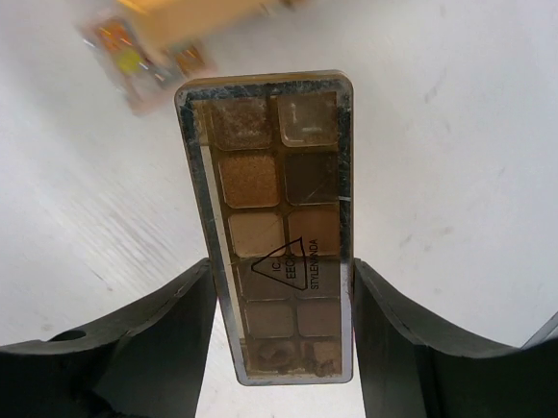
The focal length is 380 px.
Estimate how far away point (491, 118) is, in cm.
33.9
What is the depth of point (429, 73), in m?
0.319
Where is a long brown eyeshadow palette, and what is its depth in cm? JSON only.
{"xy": [267, 137], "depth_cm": 11.8}
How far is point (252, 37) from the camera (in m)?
0.285
